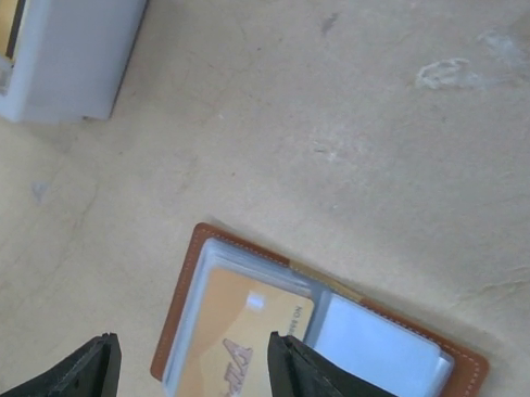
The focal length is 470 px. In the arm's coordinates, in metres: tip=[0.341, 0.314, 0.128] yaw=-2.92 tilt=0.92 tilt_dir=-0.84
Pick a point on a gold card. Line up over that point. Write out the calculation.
Gold card: at (248, 309)
Where the gripper would land: (303, 286)
Error right in the image ≈ -0.025 m
Error up in the image ≈ -0.013 m
Image right, in the arm's axes = (cos(yaw), sin(yaw)) = (cos(-2.92), sin(-2.92)) = (-0.976, -0.220)
Image up, in the arm's axes = (-sin(yaw), cos(yaw)) = (0.220, -0.976)
Move = error right * image right + error up * image up = -0.025 * (-0.976, -0.220) + (-0.013) * (0.220, -0.976) = (0.022, 0.018) m
Goal = tip + move = (0.341, 0.314) + (0.022, 0.018) = (0.363, 0.332) m
Length of the move = sqrt(0.022^2 + 0.018^2) = 0.028 m
Already lined up (within 0.02 m)? 0.028 >= 0.02, so no
